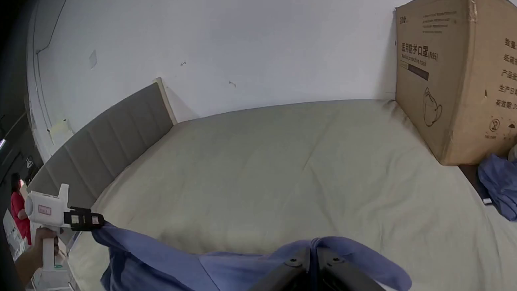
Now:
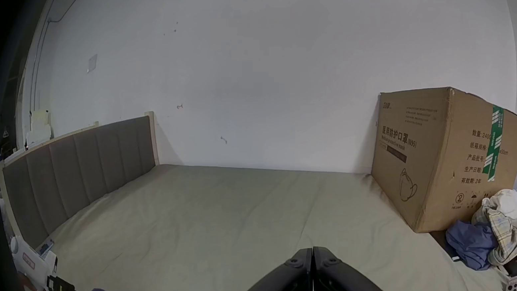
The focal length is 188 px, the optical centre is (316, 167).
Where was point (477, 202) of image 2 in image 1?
[515, 134]
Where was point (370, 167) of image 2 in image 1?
[394, 91]
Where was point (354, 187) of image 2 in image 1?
[373, 114]
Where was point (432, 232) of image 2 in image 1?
[461, 165]
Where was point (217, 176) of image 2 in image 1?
[229, 120]
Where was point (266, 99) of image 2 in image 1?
[267, 33]
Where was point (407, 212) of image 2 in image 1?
[432, 140]
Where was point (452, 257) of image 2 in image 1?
[483, 199]
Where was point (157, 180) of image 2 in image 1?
[172, 140]
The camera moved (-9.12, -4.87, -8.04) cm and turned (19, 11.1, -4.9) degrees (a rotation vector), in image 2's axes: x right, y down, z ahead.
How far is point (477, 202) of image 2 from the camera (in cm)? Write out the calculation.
Match in image 1: (515, 134)
Lens distortion: too large to triangulate
Depth ~ 55.1 cm
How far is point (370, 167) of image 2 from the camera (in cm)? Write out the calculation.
Match in image 1: (394, 91)
Lens distortion: too large to triangulate
Depth ~ 116.6 cm
